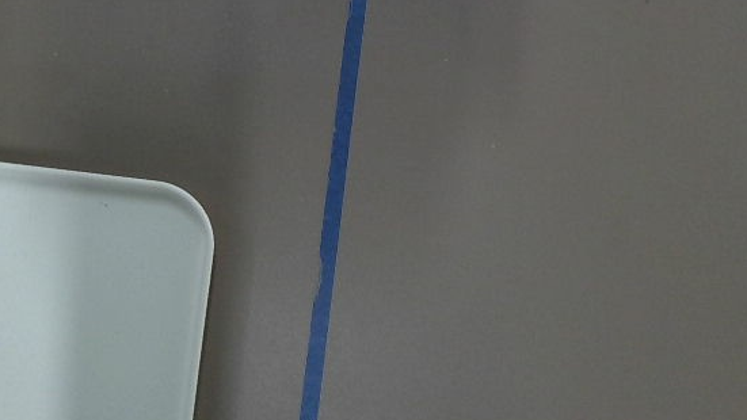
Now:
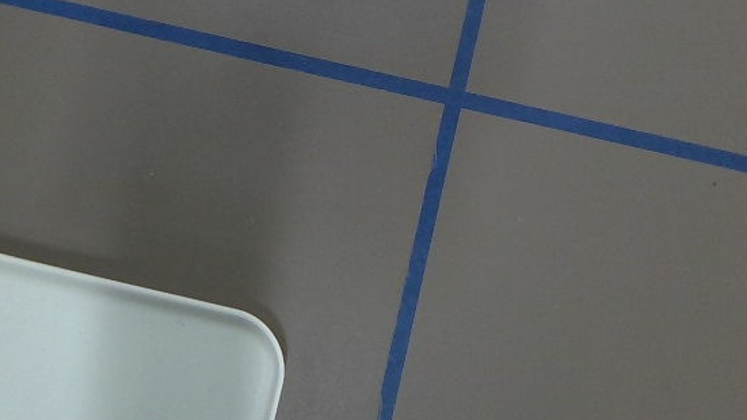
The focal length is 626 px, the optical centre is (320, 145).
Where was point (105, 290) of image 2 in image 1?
[22, 178]
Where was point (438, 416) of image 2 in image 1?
[381, 271]
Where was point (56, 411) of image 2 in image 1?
out of view
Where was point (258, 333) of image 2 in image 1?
[185, 205]
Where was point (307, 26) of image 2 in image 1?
out of view
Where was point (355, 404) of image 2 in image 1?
[295, 268]
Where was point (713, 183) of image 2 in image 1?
[645, 1]
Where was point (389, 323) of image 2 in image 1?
[321, 181]
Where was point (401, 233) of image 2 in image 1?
[324, 88]
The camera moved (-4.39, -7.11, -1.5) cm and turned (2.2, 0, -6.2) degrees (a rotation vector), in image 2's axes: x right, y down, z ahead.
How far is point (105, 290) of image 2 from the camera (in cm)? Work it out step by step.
Match in image 1: (22, 178)
Lens distortion: small
Without the rotation = (22, 178) rotated by (-2.2, 0, 6.2) degrees = (18, 170)
Parallax in y = 170 − 290 = -120 px
Pixels from centre = 170 − 145 = 25 px
Depth = (focal length × move down − pixels from centre × move ahead) / parallax = (626 × (-7.11) − 25 × (-1.5)) / (-120) = (-4450.86 − (-37.5)) / (-120) = -4413.36 / (-120) = 36.8 cm
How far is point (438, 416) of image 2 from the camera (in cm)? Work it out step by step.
Match in image 1: (381, 271)
Lens distortion: small
Without the rotation = (381, 271) rotated by (-2.2, 0, 6.2) degrees = (366, 302)
Parallax in y = 302 − 416 = -114 px
Pixels from centre = 302 − 145 = 157 px
Depth = (focal length × move down − pixels from centre × move ahead) / parallax = (626 × (-7.11) − 157 × (-1.5)) / (-114) = (-4450.86 − (-235.5)) / (-114) = -4215.36 / (-114) = 37.0 cm
